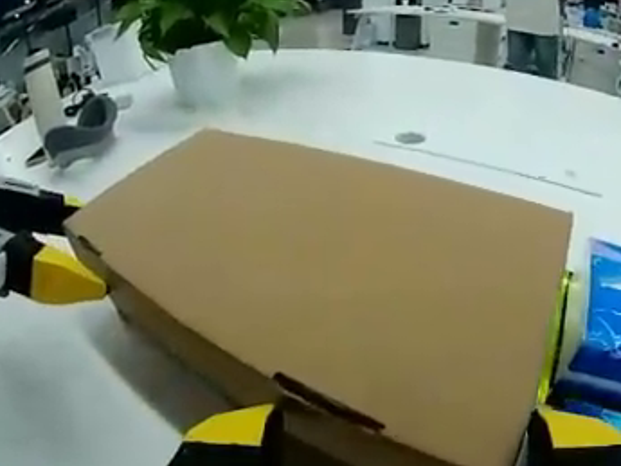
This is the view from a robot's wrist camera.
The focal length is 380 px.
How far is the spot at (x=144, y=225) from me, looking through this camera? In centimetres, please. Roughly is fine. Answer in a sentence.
That's 20 centimetres.
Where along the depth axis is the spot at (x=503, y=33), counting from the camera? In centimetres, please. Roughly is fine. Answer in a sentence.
That's 256 centimetres.
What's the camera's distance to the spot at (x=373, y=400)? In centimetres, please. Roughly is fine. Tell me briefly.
Depth: 10 centimetres.
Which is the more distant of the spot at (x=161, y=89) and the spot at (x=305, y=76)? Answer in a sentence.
The spot at (x=161, y=89) sits farther back.
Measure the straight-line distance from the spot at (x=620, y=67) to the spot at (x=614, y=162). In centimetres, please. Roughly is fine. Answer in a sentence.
The distance is about 255 centimetres.
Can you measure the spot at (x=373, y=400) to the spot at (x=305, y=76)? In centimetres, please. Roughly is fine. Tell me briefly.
Approximately 83 centimetres.
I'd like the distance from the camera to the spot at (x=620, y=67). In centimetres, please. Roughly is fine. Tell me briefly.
About 187 centimetres from the camera.
